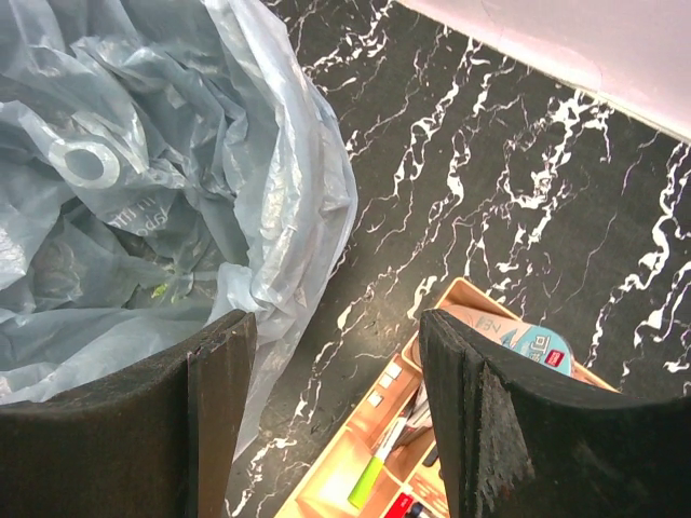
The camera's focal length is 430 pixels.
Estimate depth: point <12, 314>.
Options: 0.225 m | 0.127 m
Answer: 0.225 m
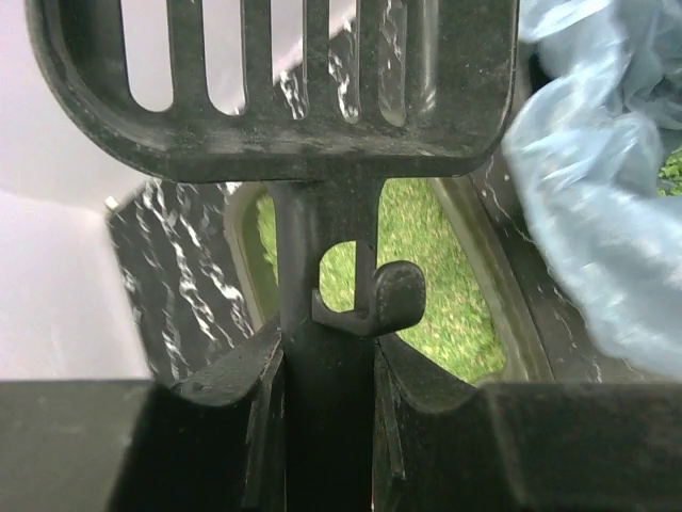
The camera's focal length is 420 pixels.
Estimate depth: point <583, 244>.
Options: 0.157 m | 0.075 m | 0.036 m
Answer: 0.157 m
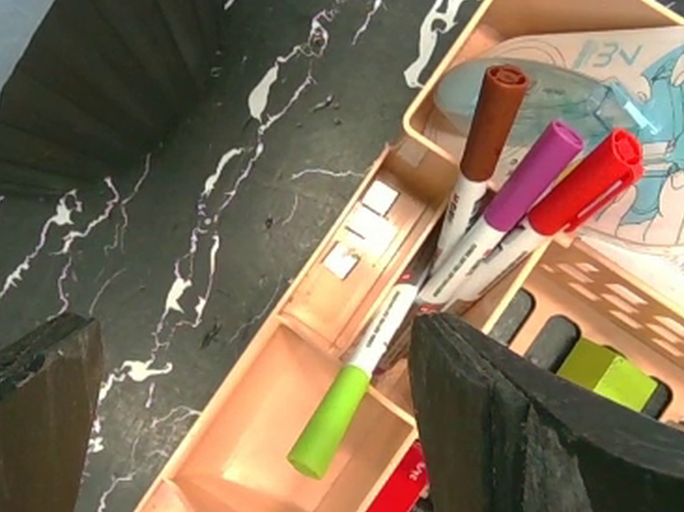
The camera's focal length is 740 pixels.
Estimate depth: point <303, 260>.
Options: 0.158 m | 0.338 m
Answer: 0.338 m
